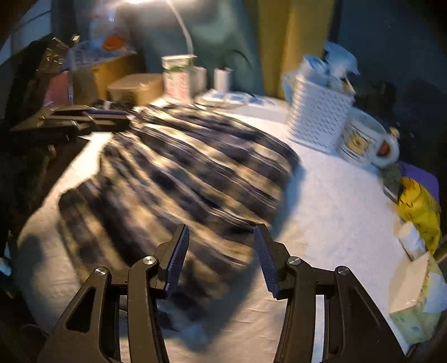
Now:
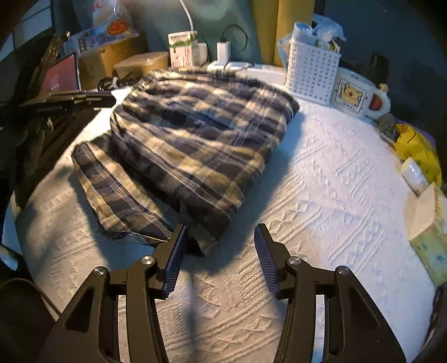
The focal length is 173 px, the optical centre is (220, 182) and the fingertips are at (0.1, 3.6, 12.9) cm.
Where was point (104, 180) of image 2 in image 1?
[89, 244]
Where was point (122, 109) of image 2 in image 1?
[110, 150]
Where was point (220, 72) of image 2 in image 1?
[215, 118]
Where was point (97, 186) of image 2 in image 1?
[82, 252]
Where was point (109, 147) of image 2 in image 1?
[95, 198]
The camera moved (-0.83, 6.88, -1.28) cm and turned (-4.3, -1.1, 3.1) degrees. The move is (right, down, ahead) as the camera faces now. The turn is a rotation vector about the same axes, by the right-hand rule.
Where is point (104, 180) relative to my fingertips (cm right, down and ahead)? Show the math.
Same point in image 1: (89, 244)
Lens distortion: too large to triangulate
Depth by eye ≈ 16.0 cm
Right of the camera ≈ -12.9 cm
Down from the camera ≈ -0.2 cm
Offset = (right, down, depth) - fingertips = (-12.9, -0.2, 16.0) - (0.1, 3.6, 12.9) = (-13.0, -3.8, 3.1) cm
Between the fingers? no
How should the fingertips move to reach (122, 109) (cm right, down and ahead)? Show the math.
Same point in image 1: (110, 150)
Lens distortion: too large to triangulate
Depth by eye ≈ 21.3 cm
Right of the camera ≈ -14.8 cm
Down from the camera ≈ -11.1 cm
Offset = (right, down, depth) - fingertips = (-14.8, -11.1, 21.3) - (0.1, 3.6, 12.9) = (-14.9, -14.7, 8.4) cm
Between the fingers? no
